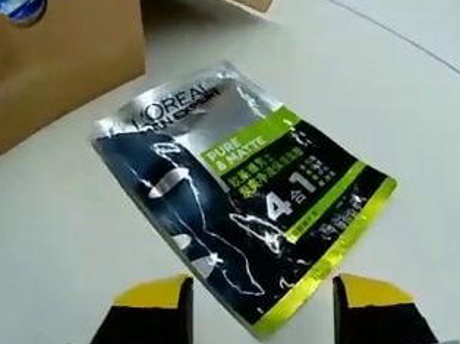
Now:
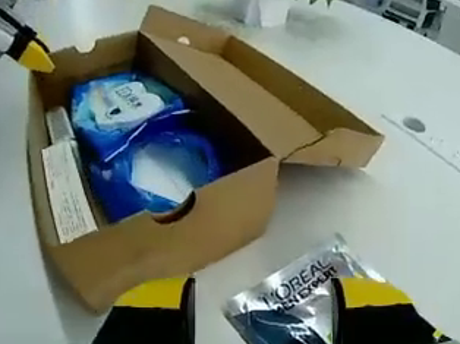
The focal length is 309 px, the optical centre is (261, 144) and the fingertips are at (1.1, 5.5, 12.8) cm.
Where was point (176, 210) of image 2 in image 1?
[33, 16]
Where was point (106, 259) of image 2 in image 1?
out of view
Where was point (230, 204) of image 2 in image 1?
[87, 12]
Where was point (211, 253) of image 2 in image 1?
[82, 83]
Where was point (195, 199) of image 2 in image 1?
[47, 1]
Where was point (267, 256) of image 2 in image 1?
[143, 87]
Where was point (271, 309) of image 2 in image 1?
[140, 131]
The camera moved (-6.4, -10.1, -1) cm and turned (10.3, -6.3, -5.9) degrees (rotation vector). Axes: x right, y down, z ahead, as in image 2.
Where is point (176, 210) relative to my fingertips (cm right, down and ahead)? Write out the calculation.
Same point in image 1: (33, 16)
Lens distortion: too large to triangulate
Depth by eye ≈ 17.4 cm
Right of the camera ≈ -5.0 cm
Down from the camera ≈ 3.9 cm
Offset = (right, down, depth) − fingertips = (-5.0, 3.9, 17.4) − (1.1, 5.5, 12.8) = (-6.1, -1.6, 4.6) cm
Between the fingers? no
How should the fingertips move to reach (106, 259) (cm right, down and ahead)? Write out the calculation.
Same point in image 1: out of view, so can't triangulate
Depth by eye ≈ 15.0 cm
Right of the camera ≈ -8.8 cm
Down from the camera ≈ 6.5 cm
Offset = (right, down, depth) − fingertips = (-8.8, 6.5, 15.0) − (1.1, 5.5, 12.8) = (-9.9, 1.0, 2.2) cm
Between the fingers? no
